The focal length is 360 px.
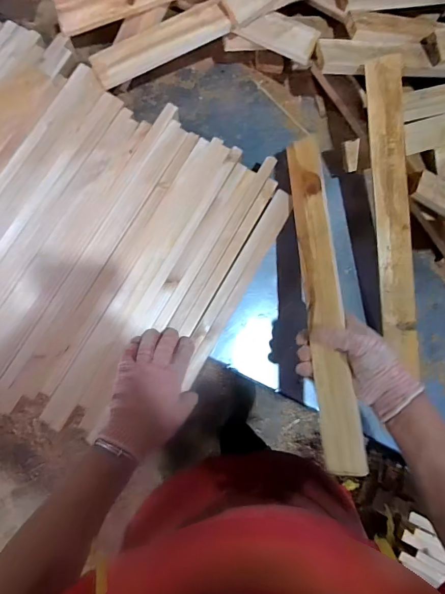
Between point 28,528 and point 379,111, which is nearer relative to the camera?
point 28,528

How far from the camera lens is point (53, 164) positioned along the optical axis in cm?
57.3

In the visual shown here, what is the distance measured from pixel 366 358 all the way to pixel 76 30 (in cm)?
68.6

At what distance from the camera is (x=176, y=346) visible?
53.1 cm

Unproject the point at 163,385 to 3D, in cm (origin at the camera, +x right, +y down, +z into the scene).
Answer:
(-8.0, 12.0, 48.8)

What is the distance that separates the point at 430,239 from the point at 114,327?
1.930ft

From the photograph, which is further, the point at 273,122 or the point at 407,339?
the point at 273,122

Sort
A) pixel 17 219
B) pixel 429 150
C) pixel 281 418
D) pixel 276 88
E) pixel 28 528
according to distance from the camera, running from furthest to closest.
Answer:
pixel 281 418, pixel 276 88, pixel 429 150, pixel 17 219, pixel 28 528

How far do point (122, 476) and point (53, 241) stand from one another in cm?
35.5

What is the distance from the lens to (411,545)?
0.774m

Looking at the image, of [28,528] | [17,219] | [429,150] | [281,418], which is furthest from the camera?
[281,418]

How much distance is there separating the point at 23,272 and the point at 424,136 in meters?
0.699

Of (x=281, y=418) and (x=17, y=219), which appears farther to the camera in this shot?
(x=281, y=418)

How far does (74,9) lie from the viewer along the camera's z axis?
583 millimetres

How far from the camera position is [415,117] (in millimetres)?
612

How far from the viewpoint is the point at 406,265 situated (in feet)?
1.946

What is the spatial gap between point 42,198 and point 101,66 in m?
0.231

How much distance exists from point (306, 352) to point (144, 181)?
1.215 ft

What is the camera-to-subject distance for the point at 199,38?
596 mm

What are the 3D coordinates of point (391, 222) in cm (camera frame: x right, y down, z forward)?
(27.6, -12.1, 58.9)

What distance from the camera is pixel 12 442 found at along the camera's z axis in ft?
4.147

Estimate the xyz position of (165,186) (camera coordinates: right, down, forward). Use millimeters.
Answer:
(-94, -181, 592)

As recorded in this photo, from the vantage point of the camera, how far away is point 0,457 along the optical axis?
126.1cm
